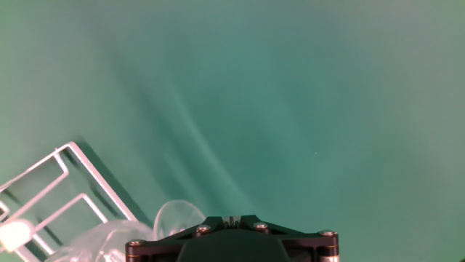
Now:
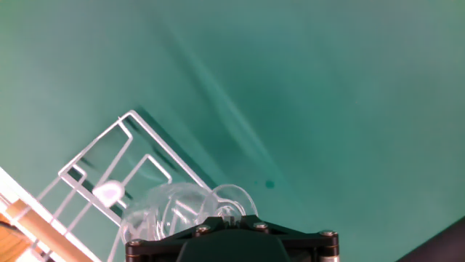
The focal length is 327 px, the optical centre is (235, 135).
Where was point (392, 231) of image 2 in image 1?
out of view
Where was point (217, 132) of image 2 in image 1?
[166, 174]
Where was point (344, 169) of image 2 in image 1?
[300, 226]
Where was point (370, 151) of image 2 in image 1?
[328, 208]
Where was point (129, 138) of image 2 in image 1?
[64, 173]
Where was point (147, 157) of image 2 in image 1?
[81, 197]
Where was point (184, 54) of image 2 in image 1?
[137, 88]
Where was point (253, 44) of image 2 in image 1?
[212, 85]
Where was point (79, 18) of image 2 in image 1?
[27, 38]
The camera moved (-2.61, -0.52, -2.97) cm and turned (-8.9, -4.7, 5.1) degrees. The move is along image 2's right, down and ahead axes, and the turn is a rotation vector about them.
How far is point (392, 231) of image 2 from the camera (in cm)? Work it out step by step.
Same point in image 1: out of view, so can't triangulate
Estimated depth: about 51.8 cm
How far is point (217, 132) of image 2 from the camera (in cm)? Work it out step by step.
Same point in image 1: (166, 174)
Lens distortion: small
Corrected for the turn = (166, 174) rotated by (8.9, 4.7, -5.1) degrees = (195, 128)
Shift in x = 195 - 217 = -22 px
Pixels from centre = 195 - 235 = -40 px
Depth = (focal length * move right - pixels from centre * move ahead) / shift = (327 * (-2.61) - (-40) * (-2.97)) / (-22) = (-853.47 - 118.8) / (-22) = -972.27 / (-22) = 44.2 cm
